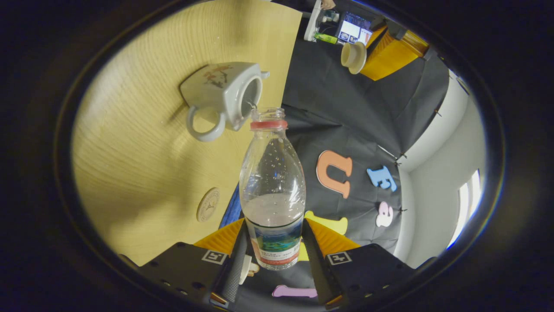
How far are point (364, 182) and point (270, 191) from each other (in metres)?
0.913

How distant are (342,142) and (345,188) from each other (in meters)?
0.332

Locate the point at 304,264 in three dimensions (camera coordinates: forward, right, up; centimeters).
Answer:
(48.1, 13.2, -47.5)

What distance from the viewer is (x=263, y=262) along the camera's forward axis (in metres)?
0.123

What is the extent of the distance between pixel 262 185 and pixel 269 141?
3.5cm

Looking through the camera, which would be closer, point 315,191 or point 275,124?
point 275,124

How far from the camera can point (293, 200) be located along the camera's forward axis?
99mm

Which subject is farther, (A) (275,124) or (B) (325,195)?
(B) (325,195)

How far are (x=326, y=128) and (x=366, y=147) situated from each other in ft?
1.082

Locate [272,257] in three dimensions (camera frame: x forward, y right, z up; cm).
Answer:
(11.3, -0.1, -9.6)

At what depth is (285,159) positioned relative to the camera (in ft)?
0.314

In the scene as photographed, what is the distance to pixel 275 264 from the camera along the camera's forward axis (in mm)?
119

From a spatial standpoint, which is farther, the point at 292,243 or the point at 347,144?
the point at 347,144

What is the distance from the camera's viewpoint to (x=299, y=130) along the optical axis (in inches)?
31.49

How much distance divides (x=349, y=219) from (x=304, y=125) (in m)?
0.666

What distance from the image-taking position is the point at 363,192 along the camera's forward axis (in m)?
0.763

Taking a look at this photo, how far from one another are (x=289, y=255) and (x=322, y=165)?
69.9 centimetres

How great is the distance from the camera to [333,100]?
0.742m

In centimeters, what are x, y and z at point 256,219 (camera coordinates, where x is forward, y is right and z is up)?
(10.1, -1.4, -4.3)

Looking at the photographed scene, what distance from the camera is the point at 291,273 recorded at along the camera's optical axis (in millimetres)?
457

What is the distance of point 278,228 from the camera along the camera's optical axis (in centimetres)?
10.0
